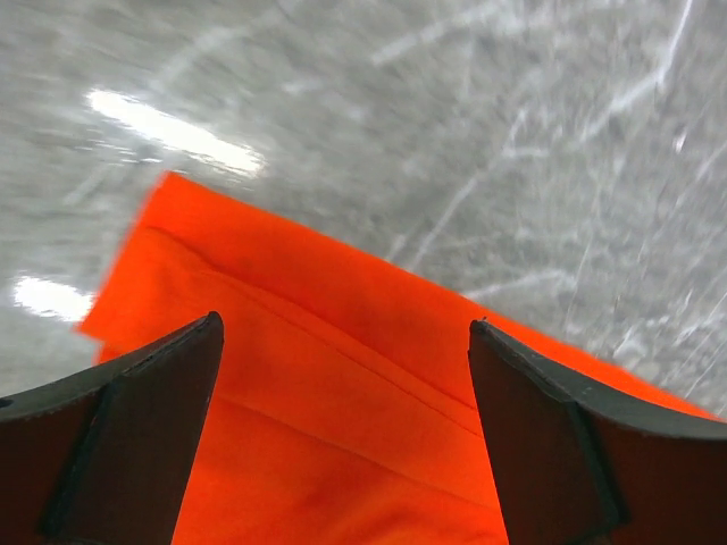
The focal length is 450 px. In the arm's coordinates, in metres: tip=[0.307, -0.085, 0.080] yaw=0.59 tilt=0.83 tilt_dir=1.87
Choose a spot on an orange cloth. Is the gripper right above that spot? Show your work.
Orange cloth: pixel (342, 437)
Spot straight below the gripper: (308, 298)
Offset right in the image: about 0.016 m
Offset up in the image: about -0.070 m
Image right, in the arm's axes = (cos(yaw), sin(yaw)) = (cos(0.59), sin(0.59)) = (0.831, 0.556)
Image up, in the arm's axes = (-sin(yaw), cos(yaw)) = (-0.556, 0.831)
Move = offset right * image right + offset up * image up = 0.016 * (0.831, 0.556) + (-0.070) * (-0.556, 0.831) = (0.052, -0.049) m
Goal = tip + move = (0.307, -0.085) + (0.052, -0.049) = (0.359, -0.134) m
Length of the move = sqrt(0.052^2 + (-0.049)^2) = 0.071 m
Lined up (within 0.02 m)? 0.071 >= 0.02, so no
